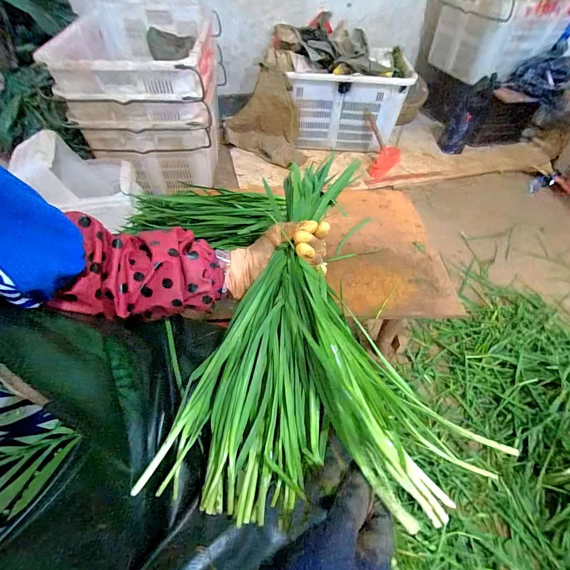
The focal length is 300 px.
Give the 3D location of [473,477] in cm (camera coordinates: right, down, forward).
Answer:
(41.9, 42.9, 67.2)

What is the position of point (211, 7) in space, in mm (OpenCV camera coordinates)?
(-342, -1289, 1404)

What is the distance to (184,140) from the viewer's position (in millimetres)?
1074

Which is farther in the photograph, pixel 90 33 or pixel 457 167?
pixel 457 167

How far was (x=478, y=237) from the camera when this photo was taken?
119.5cm

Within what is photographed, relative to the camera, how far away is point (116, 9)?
1.27 meters

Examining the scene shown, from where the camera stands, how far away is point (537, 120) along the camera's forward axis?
1.64 m

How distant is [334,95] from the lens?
1.35m

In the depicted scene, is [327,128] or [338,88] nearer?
[338,88]

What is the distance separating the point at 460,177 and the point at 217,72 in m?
1.26

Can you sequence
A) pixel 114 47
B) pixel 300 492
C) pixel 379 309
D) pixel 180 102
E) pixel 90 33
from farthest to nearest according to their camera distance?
pixel 114 47 > pixel 90 33 > pixel 180 102 > pixel 379 309 > pixel 300 492

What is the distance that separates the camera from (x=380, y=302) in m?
0.57

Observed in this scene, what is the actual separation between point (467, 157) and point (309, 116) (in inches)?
33.78

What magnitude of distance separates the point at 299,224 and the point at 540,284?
43.00 inches

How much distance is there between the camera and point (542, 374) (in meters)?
0.78

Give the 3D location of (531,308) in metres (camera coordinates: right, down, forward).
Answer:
(0.782, 0.075, 0.959)

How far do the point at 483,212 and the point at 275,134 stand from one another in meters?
1.03

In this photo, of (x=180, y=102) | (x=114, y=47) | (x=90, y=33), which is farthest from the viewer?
(x=114, y=47)

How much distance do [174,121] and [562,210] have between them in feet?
5.21

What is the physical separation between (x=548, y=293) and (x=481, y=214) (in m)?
0.42

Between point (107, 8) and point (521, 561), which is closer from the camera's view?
point (521, 561)

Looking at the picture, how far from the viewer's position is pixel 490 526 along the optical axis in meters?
0.62

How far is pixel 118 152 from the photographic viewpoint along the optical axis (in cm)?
108.0
